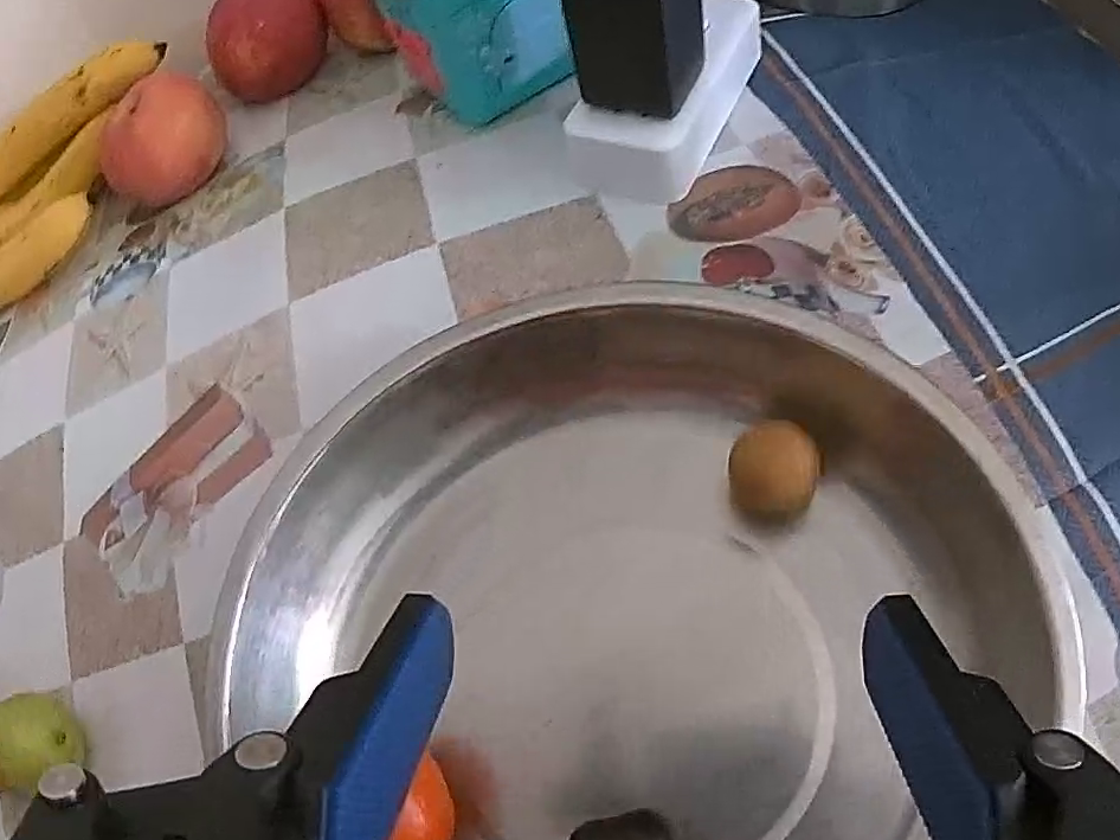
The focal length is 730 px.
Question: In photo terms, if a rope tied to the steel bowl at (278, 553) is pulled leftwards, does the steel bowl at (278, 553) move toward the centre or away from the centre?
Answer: away from the centre

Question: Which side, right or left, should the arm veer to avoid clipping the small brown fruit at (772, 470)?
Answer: left

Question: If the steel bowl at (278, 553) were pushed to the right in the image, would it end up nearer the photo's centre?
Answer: yes

